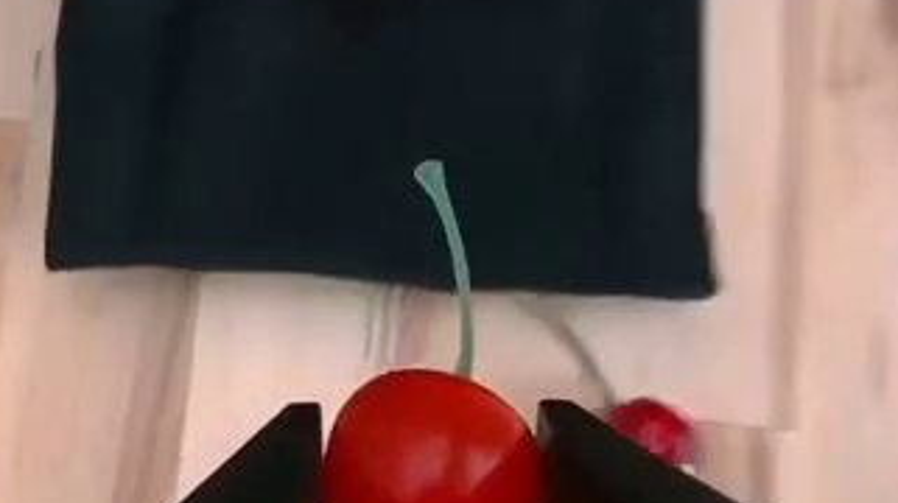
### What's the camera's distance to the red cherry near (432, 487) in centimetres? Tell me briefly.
9.3 cm.

